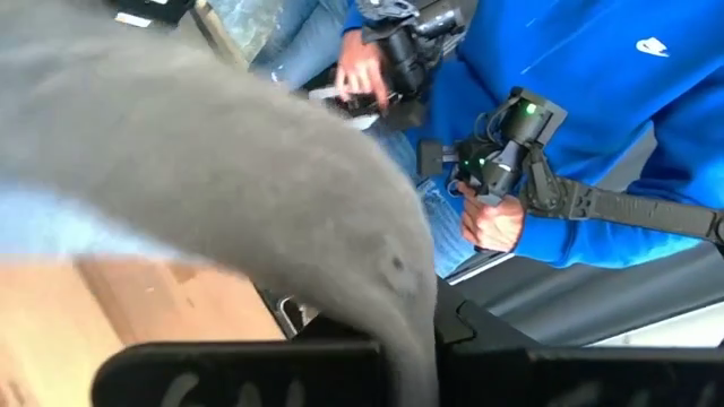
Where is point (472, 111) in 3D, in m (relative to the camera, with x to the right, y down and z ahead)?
(0.184, -0.163, 0.625)

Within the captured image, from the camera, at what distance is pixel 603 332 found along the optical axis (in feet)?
5.616

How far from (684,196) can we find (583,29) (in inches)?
10.03

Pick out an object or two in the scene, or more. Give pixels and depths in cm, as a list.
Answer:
- grey hat (226, 170): 7.7 cm

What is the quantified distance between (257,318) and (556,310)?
1912mm

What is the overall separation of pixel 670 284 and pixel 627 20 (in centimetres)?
160.8

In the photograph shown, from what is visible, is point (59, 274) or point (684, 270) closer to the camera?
point (59, 274)

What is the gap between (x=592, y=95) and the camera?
504mm

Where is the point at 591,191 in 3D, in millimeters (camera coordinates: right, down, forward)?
(278, -19, 446)

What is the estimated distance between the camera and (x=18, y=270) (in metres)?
0.163

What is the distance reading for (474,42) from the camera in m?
0.572

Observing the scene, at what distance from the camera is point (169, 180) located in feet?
0.250

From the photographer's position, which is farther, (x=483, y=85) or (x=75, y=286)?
(x=483, y=85)

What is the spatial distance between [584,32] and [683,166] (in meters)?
0.219

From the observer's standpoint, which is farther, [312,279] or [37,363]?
[37,363]

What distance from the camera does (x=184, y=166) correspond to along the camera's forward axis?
3.03 inches

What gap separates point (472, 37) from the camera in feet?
1.883

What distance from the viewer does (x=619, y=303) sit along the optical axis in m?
1.670
